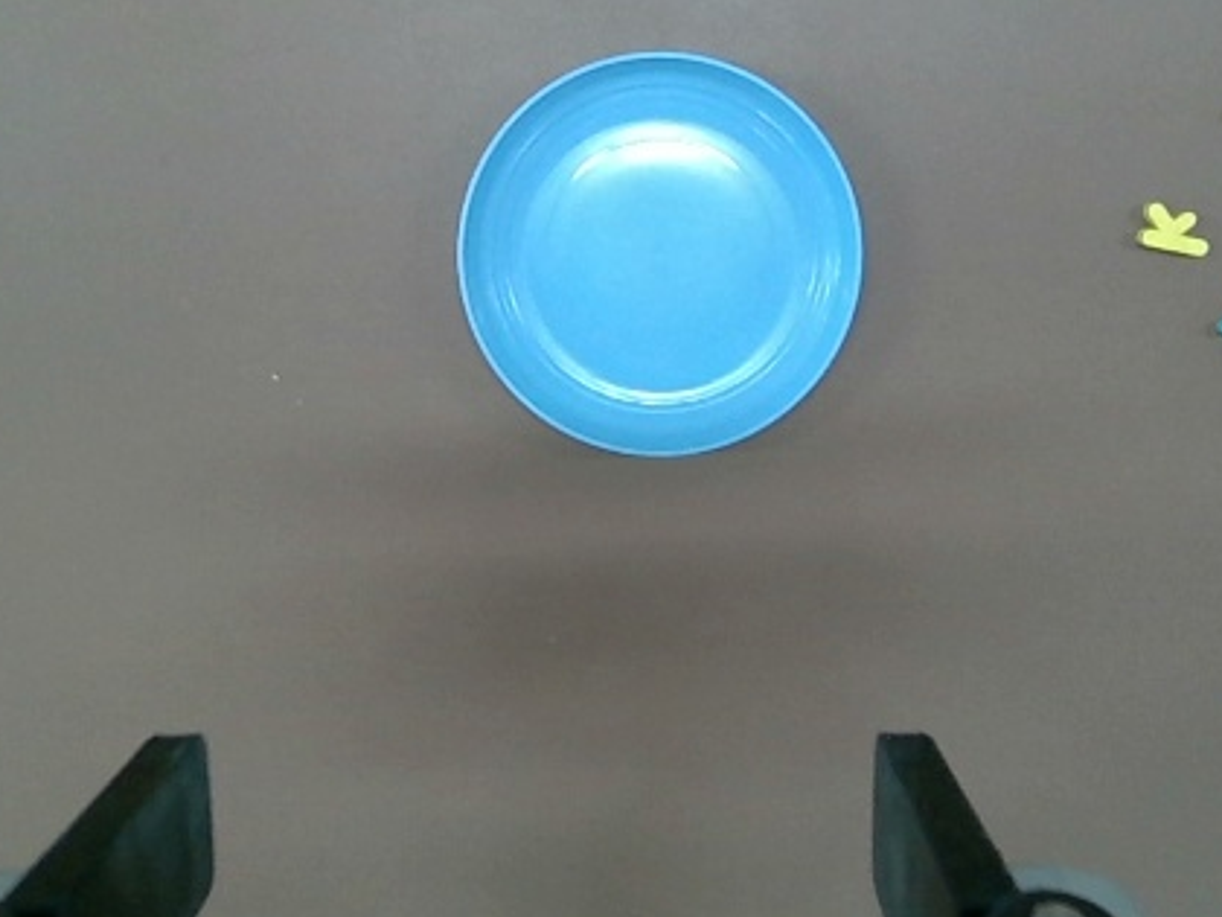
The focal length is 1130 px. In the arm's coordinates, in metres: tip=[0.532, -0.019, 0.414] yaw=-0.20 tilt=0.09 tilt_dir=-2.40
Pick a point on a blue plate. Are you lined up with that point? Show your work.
Blue plate: pixel (661, 219)
Spot straight below the gripper: (641, 322)
Offset right in the picture ≈ 0.011 m
Offset up in the picture ≈ 0.052 m
Picture right, in the arm's axes = (cos(yaw), sin(yaw)) = (cos(-0.20), sin(-0.20)) = (0.980, -0.199)
Picture up, in the arm's axes = (-sin(yaw), cos(yaw)) = (0.199, 0.980)
Move = offset right × picture right + offset up × picture up = 0.011 × (0.980, -0.199) + 0.052 × (0.199, 0.980) = (0.021, 0.049) m
New position = tip + move = (0.532, -0.019) + (0.021, 0.049) = (0.553, 0.030) m
Length of the move = √(0.021² + 0.049²) = 0.053 m
Lined up (within 0.02 m)? 0.053 ≥ 0.02, so no
